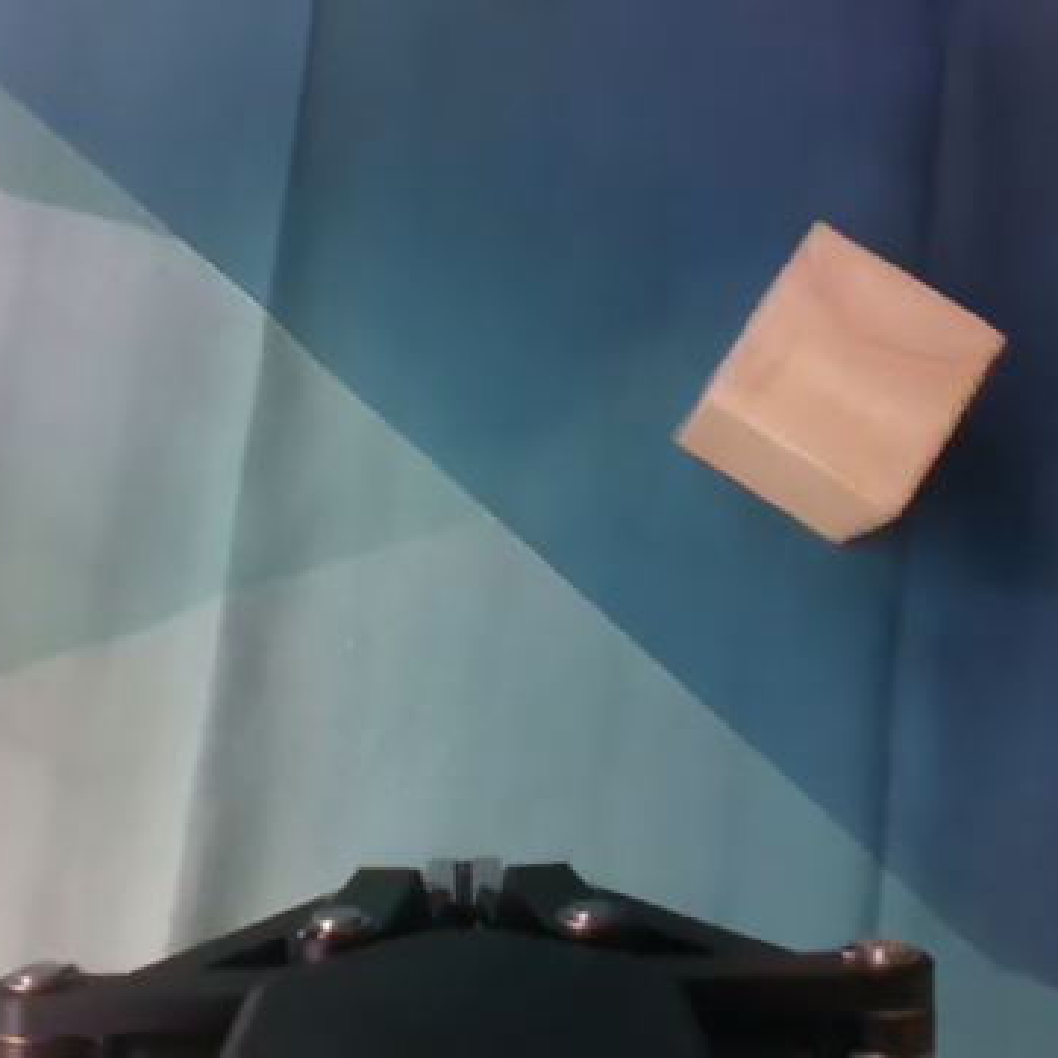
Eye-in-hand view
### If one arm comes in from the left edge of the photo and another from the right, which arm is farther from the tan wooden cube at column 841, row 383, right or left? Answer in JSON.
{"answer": "left"}

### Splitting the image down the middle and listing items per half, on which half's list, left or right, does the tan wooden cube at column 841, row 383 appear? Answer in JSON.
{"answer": "right"}

